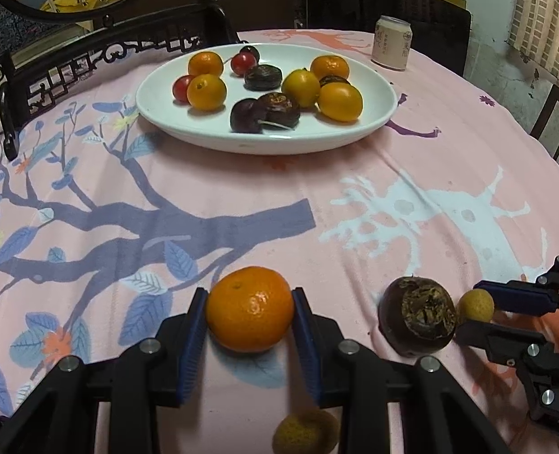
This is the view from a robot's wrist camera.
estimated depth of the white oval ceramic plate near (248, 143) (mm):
168
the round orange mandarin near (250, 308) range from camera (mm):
101
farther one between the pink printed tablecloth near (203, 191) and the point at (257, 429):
pink printed tablecloth near (203, 191)
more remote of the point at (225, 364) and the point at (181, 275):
point at (181, 275)
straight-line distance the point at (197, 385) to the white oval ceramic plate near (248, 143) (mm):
140
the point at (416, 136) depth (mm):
250
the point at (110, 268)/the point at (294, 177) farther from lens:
point at (294, 177)
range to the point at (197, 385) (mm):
107
